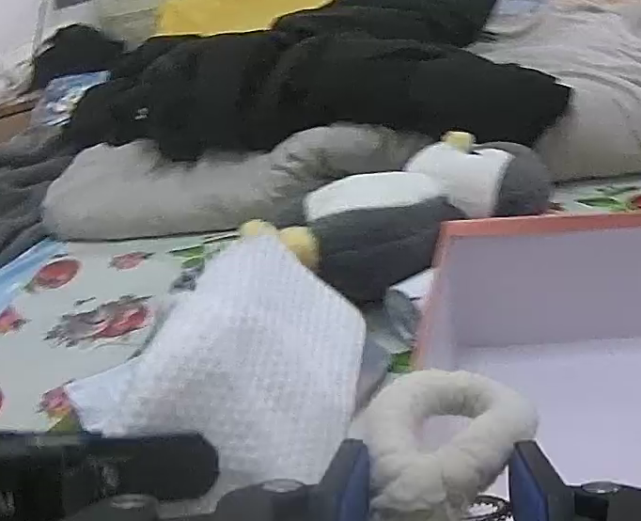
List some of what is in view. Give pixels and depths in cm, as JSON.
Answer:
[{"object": "grey-and-white plush penguin", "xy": [414, 217], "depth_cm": 63.6}]

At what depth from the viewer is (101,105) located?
1198 mm

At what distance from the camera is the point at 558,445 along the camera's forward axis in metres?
0.458

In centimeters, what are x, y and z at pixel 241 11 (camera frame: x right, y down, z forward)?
(-24.5, -71.6, 193.1)

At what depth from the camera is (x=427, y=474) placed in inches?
5.57

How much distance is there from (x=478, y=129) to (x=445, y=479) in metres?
0.695

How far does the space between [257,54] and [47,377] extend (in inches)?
21.42

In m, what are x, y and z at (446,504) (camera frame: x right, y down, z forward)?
(0.026, 0.052, 0.140)

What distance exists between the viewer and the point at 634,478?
413 millimetres

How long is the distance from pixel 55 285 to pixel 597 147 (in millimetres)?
695

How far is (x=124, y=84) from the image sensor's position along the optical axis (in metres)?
1.249

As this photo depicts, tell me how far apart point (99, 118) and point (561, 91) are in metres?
0.780

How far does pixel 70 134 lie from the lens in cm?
124.2

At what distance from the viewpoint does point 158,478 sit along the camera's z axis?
16.8cm

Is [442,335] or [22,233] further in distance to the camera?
[22,233]

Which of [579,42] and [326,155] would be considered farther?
[579,42]

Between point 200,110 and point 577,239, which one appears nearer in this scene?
point 577,239

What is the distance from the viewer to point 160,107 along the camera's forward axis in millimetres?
943
